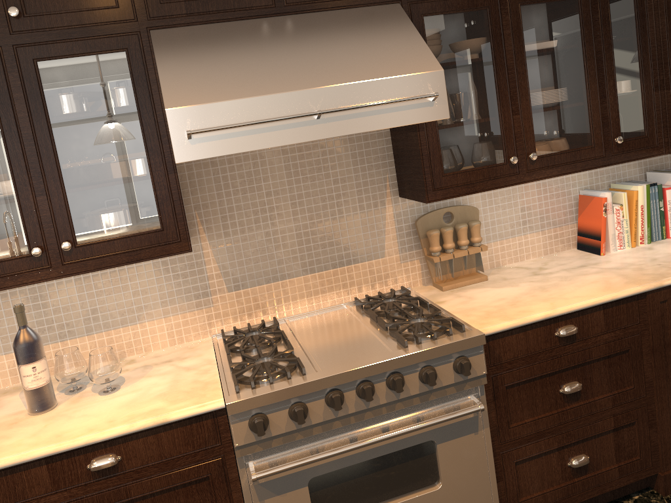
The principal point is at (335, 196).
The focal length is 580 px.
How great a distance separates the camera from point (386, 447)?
2.02 m

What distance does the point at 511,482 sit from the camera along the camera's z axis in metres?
2.19

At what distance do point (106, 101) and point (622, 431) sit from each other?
92.3 inches

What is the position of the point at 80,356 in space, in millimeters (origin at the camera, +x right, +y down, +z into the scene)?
(-920, 576, 2086)

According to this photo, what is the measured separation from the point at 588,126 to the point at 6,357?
8.40 ft

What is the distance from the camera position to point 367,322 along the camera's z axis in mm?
2319

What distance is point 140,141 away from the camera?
202 centimetres

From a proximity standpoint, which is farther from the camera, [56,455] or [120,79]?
[120,79]

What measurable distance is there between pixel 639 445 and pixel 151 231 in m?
2.11

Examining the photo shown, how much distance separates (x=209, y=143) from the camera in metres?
1.79

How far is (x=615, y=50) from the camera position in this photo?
251cm

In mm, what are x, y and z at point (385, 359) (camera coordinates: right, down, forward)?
(168, 544, 1936)

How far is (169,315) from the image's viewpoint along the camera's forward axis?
2.39m

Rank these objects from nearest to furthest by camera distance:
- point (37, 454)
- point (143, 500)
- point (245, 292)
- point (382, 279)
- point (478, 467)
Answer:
1. point (37, 454)
2. point (143, 500)
3. point (478, 467)
4. point (245, 292)
5. point (382, 279)

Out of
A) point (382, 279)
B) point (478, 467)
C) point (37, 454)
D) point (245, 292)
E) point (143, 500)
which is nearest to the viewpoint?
point (37, 454)

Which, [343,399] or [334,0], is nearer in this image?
[343,399]

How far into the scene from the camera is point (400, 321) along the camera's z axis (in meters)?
2.23

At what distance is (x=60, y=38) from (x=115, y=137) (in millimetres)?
361

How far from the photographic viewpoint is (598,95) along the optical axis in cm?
250

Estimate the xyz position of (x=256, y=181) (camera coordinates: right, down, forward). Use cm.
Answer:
(-33, -6, 243)

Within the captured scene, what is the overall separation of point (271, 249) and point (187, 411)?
2.69ft

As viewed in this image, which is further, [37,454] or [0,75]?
[0,75]

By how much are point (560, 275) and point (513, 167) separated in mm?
534
